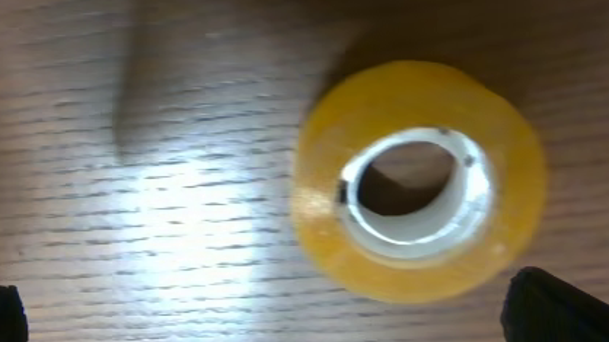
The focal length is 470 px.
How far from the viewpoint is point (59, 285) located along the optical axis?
0.140 m

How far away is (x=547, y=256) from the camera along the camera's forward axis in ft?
0.454

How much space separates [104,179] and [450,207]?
90mm

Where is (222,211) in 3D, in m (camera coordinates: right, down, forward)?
(-0.023, 0.011, 0.130)

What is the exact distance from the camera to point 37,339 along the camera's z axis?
0.491 ft

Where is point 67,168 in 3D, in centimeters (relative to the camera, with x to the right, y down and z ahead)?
(-6.5, -0.1, 12.3)

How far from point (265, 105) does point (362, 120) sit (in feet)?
0.087

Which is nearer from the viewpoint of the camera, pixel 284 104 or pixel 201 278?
pixel 284 104

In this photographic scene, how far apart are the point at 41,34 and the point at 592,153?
139 millimetres

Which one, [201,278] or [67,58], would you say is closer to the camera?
[67,58]

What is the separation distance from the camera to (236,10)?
0.350 feet

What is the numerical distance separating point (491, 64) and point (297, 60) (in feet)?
0.147

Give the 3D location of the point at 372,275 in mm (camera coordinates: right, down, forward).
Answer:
(16, 25, 118)

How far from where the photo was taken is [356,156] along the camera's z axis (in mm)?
105

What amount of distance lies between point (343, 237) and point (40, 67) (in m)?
0.086

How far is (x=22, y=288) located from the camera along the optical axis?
14.0cm

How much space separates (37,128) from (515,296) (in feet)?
0.388

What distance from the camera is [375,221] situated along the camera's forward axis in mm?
123

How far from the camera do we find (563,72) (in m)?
0.116

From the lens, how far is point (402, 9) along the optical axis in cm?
10.8

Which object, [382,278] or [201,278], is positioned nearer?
[382,278]
